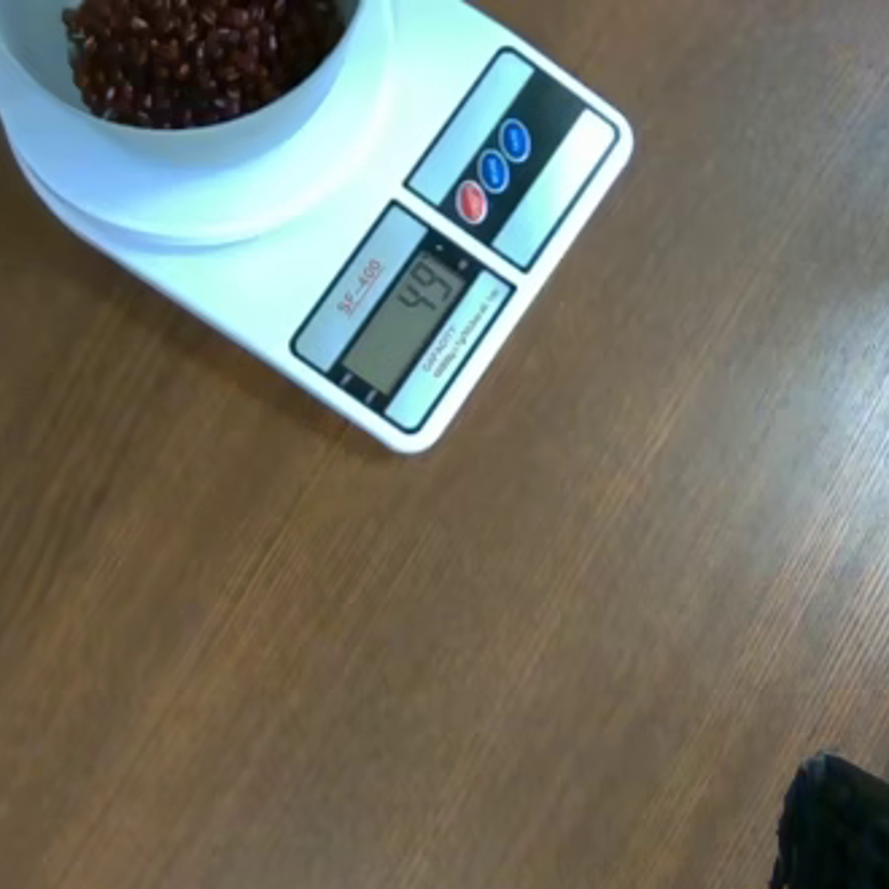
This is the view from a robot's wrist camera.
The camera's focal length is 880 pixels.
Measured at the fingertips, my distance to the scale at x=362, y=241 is 9.9 inches.
